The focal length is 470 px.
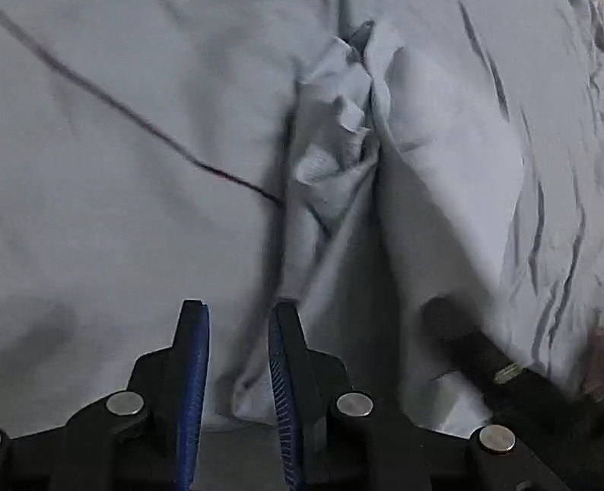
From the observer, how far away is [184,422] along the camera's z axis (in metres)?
0.078

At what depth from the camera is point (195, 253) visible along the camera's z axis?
186 mm

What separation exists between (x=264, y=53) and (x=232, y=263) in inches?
4.07

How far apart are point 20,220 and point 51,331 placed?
0.133 feet

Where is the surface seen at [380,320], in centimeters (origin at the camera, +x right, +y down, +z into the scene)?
(3.7, 3.5, 21.6)

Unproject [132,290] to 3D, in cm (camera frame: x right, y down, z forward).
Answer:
(-6.2, 1.8, 16.7)

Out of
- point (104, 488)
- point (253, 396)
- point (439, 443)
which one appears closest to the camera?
point (104, 488)

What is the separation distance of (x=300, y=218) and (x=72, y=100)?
0.354 feet

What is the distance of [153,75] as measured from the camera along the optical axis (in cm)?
18.1

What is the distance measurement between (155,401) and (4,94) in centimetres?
12.7

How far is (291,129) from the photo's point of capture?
0.220 meters

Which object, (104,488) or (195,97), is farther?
(195,97)

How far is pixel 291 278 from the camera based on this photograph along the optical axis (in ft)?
0.672

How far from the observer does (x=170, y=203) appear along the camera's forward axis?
7.16 inches

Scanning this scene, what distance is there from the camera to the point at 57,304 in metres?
0.147

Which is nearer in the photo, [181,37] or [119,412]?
[119,412]

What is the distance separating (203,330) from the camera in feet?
0.349

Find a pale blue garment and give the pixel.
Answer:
(446, 189)
